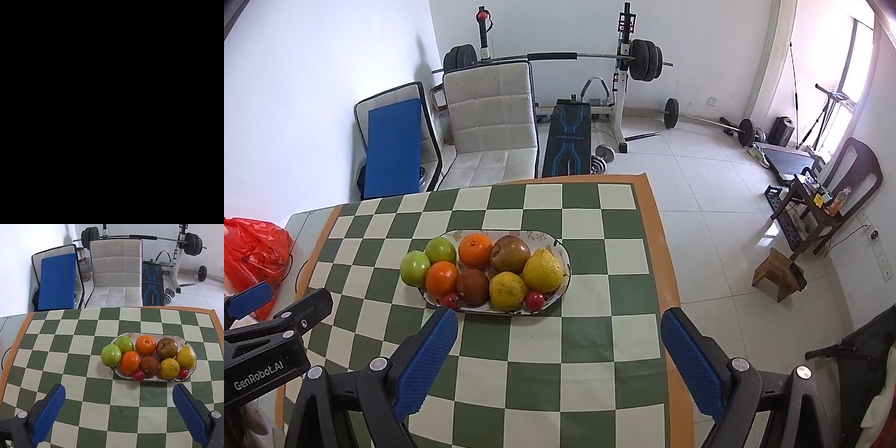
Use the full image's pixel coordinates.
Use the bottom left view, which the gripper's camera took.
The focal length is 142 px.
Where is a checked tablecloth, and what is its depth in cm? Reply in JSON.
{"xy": [93, 407], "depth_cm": 36.3}
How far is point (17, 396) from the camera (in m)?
0.374
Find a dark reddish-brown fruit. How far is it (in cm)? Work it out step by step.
Pixel: (148, 365)
Opposite edges: (142, 358), (156, 373)
Size in pixels = √((156 − 142)² + (373 − 358)²) = 21 px
Physical size ≈ 5.5 cm
Depth = focal length × physical size ÷ size in pixels = 142 × 5.5 ÷ 21 = 37.2 cm
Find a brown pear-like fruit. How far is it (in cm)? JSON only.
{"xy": [166, 347], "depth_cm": 38.0}
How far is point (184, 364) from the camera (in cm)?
36.3
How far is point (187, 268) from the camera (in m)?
1.962
